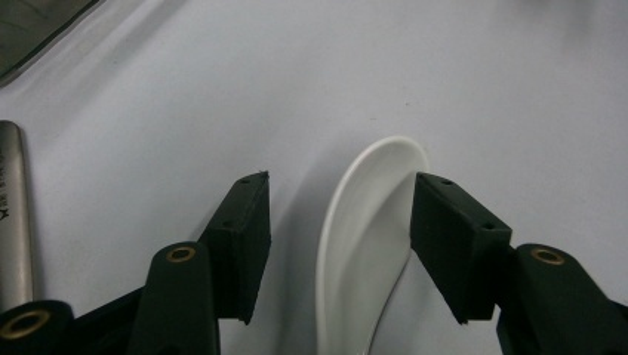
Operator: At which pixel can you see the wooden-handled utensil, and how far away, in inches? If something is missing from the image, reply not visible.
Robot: not visible
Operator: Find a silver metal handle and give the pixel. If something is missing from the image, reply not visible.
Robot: (11, 207)
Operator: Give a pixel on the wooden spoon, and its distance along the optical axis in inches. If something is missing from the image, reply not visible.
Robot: not visible
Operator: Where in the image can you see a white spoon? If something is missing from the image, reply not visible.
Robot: (366, 244)
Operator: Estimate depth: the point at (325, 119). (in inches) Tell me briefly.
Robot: 5.1 inches, roughly.
